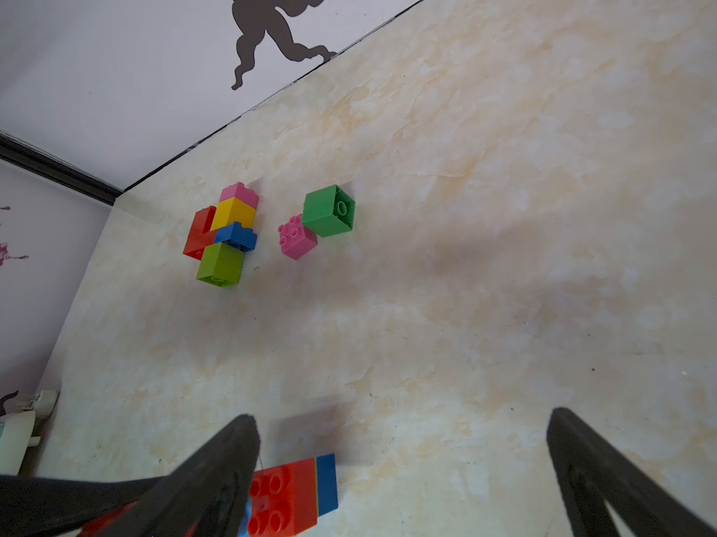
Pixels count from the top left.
How far ahead, along the approach direction, is the loose green brick seen at x=328, y=211 from the gripper fingers? -> 20.6 centimetres.
How far should the hand move laterally to line up with the pink brick seen at x=298, y=236? -> 10.7 centimetres to the left.
By how much should the gripper move forward to bring its tips level with the pink brick seen at x=298, y=236? -> 21.7 centimetres.
Sideways move to line up with the loose green brick seen at x=328, y=211, please. -> 7.2 centimetres to the left.
